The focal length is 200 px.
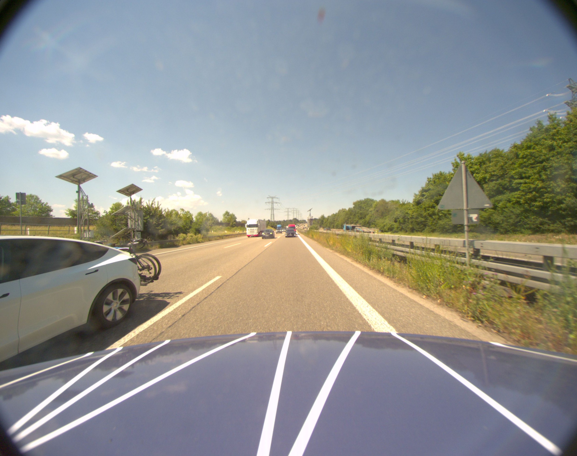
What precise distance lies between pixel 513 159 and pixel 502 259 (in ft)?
117

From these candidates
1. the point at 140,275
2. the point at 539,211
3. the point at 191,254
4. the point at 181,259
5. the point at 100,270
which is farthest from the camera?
the point at 539,211

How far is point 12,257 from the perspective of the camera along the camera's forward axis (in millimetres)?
2398

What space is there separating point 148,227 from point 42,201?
186 ft

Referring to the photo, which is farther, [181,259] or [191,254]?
[191,254]

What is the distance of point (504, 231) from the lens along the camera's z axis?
25.5 m

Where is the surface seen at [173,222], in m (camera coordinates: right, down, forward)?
(-17.67, -1.19, 30.91)

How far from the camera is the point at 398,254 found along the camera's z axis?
769 cm

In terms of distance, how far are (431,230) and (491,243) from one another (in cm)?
1745

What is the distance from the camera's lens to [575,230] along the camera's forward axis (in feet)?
64.1

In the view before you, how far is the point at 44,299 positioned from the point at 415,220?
1997 inches

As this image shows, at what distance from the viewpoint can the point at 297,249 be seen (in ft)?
52.8

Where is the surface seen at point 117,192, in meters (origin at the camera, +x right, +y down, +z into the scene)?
(-15.90, -3.50, 18.69)

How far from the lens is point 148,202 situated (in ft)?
88.4

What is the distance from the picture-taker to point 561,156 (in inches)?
788

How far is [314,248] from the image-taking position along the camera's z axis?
53.1 ft

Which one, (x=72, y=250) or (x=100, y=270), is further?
(x=100, y=270)

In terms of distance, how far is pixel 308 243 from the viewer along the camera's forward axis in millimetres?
20684

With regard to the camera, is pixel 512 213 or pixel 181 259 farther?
pixel 512 213

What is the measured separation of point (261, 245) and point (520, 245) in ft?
82.7

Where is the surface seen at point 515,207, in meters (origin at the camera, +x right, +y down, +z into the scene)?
(26.99, -2.75, 24.21)

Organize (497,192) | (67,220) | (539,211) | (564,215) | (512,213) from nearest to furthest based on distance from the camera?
(564,215)
(539,211)
(512,213)
(497,192)
(67,220)

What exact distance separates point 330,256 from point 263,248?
7.62 meters
